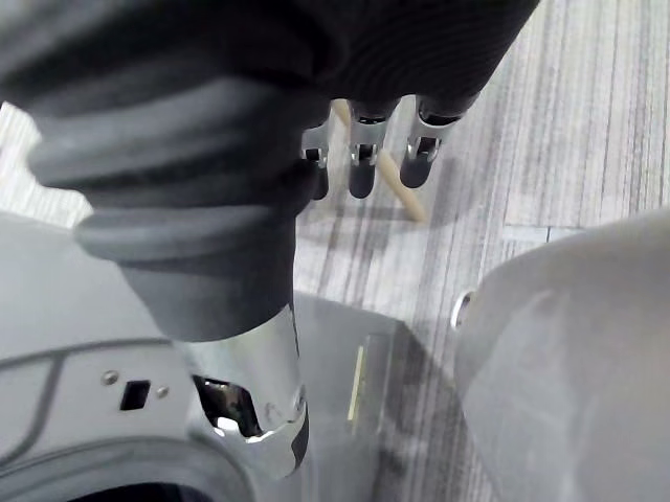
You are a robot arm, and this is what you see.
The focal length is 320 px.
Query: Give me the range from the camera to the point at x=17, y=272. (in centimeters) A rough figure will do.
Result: Roughly 13 centimeters
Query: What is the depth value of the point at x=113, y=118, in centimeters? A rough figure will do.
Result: Roughly 4 centimeters
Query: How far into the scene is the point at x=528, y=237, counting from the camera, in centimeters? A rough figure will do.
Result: Roughly 47 centimeters
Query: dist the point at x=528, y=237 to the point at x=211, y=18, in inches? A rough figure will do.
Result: Roughly 21 inches
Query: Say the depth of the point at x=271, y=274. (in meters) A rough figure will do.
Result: Roughly 0.06 meters
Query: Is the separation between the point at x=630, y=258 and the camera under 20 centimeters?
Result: Yes
